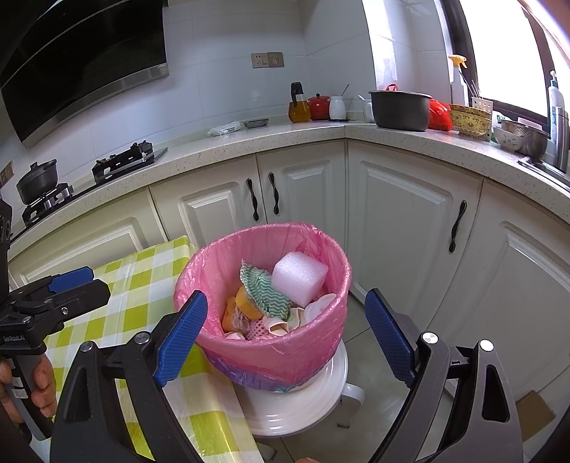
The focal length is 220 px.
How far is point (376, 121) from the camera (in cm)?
52.7
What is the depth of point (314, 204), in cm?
71.2
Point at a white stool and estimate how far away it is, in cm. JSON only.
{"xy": [271, 414], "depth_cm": 28.1}
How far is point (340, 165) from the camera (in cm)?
67.9
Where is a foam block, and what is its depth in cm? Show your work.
Pixel: (298, 277)
Endpoints: (278, 262), (319, 290)
Size in pixels = sqrt((319 - 278)^2 + (290 - 262)^2) = 50 px
Actual size ≈ 7.5 cm
Depth = focal length * actual size / size in pixels = 220 * 7.5 / 50 = 33.0 cm
